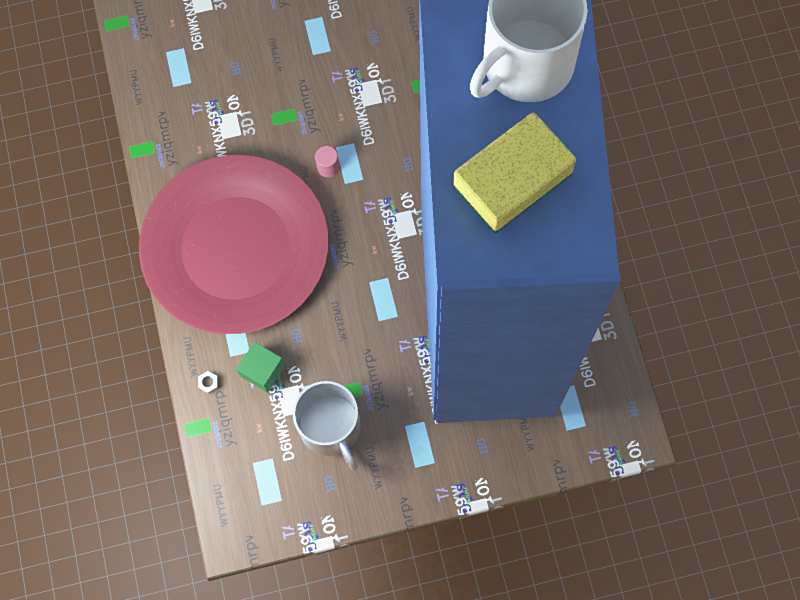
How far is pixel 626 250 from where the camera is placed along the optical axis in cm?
246.4

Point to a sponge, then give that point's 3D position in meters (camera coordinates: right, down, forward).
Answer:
(514, 172), at (0.103, -0.115, 1.170)

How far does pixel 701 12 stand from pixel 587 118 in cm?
150.2

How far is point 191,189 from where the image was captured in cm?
185.6

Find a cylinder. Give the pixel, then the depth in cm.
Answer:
(327, 161), 183.4 cm

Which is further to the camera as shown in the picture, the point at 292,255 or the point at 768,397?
the point at 768,397

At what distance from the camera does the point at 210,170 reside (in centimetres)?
185.8

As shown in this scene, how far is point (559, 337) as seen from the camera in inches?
53.52

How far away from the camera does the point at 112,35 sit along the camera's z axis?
194.4 cm

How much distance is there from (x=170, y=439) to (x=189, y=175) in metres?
0.689

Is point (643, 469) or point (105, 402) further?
point (105, 402)

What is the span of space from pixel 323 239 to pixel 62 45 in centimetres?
106.5

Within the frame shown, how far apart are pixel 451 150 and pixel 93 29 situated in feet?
5.269

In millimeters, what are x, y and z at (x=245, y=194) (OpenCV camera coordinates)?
(-221, -151, 1862)

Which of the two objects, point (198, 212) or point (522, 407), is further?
point (198, 212)

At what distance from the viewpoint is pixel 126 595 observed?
2.298 meters

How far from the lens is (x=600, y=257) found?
1184mm

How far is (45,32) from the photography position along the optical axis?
8.598 ft

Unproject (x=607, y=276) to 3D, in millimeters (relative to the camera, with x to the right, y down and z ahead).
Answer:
(188, -21, 1178)
